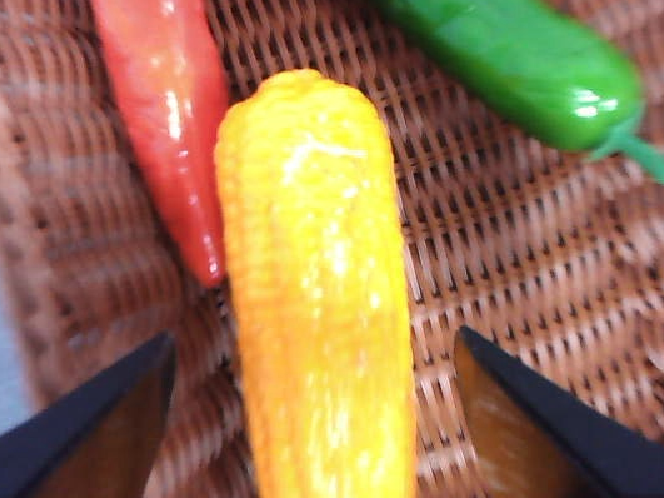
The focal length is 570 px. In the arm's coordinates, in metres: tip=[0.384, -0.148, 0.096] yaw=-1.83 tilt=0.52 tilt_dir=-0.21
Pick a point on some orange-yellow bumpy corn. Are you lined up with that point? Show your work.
Orange-yellow bumpy corn: at (303, 150)
Going straight down, the gripper lands at: (322, 340)
Gap right in the image ≈ -0.004 m
Gap up in the image ≈ 0.045 m
Image right, in the arm's axes = (cos(yaw), sin(yaw)) = (cos(-1.83), sin(-1.83)) = (-0.256, -0.967)
Image up, in the arm's axes = (-sin(yaw), cos(yaw)) = (0.967, -0.256)
Move = gap right · image right + gap up · image up = -0.004 · (-0.256, -0.967) + 0.045 · (0.967, -0.256) = (0.045, -0.008) m
Goal = tip + move = (0.384, -0.148) + (0.045, -0.008) = (0.429, -0.156) m
Length of the move = √(0.045² + (-0.008)²) = 0.046 m
Lined up (within 0.02 m)? 0.046 ≥ 0.02, so no
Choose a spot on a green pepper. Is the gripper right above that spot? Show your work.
Green pepper: at (539, 66)
Going straight down, the gripper lands at: (322, 340)
Gap right in the image ≈ 0.059 m
Gap up in the image ≈ 0.071 m
Image right, in the arm's axes = (cos(yaw), sin(yaw)) = (cos(-1.83), sin(-1.83)) = (-0.256, -0.967)
Image up, in the arm's axes = (-sin(yaw), cos(yaw)) = (0.967, -0.256)
Move = gap right · image right + gap up · image up = 0.059 · (-0.256, -0.967) + 0.071 · (0.967, -0.256) = (0.054, -0.075) m
Goal = tip + move = (0.384, -0.148) + (0.054, -0.075) = (0.438, -0.223) m
Length of the move = √(0.054² + (-0.075)²) = 0.092 m
Lined up (within 0.02 m)? 0.092 ≥ 0.02, so no
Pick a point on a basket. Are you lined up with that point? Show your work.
Basket: at (573, 260)
Going straight down, the gripper lands at: (322, 340)
Gap right in the image ≈ 0.078 m
Gap up in the image ≈ 0.021 m
Image right, in the arm's axes = (cos(yaw), sin(yaw)) = (cos(-1.83), sin(-1.83)) = (-0.256, -0.967)
Image up, in the arm's axes = (-sin(yaw), cos(yaw)) = (0.967, -0.256)
Move = gap right · image right + gap up · image up = 0.078 · (-0.256, -0.967) + 0.021 · (0.967, -0.256) = (0.000, -0.081) m
Goal = tip + move = (0.384, -0.148) + (0.000, -0.081) = (0.384, -0.229) m
Length of the move = √(0.000² + (-0.081)²) = 0.081 m
Lined up (within 0.02 m)? 0.081 ≥ 0.02, so no
